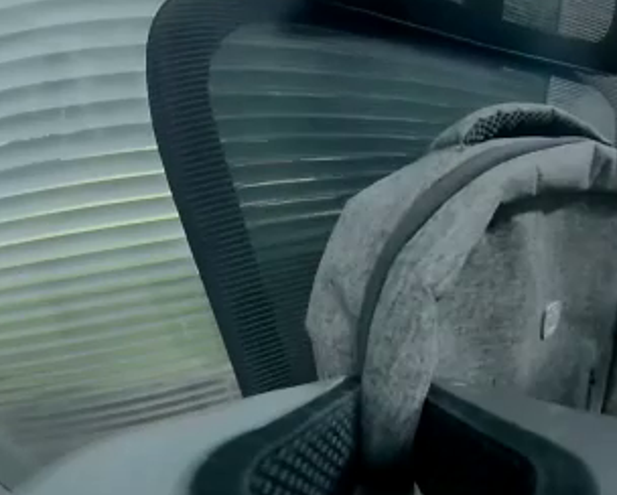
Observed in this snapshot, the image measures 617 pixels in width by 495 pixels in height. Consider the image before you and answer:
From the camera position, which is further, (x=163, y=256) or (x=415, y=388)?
(x=163, y=256)

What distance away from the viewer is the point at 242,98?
21.6 cm

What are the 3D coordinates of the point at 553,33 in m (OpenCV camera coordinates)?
(0.221, -0.206, 0.192)

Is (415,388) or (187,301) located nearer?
(415,388)

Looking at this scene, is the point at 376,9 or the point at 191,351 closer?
the point at 376,9

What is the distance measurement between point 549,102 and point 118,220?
0.465 m

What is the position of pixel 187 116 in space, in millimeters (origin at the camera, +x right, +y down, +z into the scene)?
(-85, -87, 199)

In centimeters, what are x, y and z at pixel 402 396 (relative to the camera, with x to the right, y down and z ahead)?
(2.6, 4.5, 8.3)

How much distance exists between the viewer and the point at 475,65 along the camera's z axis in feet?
0.773

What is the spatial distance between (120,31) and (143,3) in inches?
1.15

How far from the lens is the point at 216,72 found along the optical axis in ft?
0.663

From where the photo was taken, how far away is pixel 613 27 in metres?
0.162

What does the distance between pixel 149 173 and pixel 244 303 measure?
0.481 feet

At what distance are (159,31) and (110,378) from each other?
1.188ft

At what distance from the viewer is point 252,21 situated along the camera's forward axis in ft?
0.632

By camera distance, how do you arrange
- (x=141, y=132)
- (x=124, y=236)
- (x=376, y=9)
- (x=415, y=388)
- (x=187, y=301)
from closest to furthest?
(x=415, y=388) → (x=376, y=9) → (x=141, y=132) → (x=124, y=236) → (x=187, y=301)

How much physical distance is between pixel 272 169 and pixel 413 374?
199mm

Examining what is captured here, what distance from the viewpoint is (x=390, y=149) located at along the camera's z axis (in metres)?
0.269

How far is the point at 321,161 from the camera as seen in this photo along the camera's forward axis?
10.09 inches

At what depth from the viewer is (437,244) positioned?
90mm

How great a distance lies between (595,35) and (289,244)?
1.199ft

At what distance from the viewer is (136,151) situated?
0.259 m

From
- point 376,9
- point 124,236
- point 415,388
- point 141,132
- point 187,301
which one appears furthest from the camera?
point 187,301
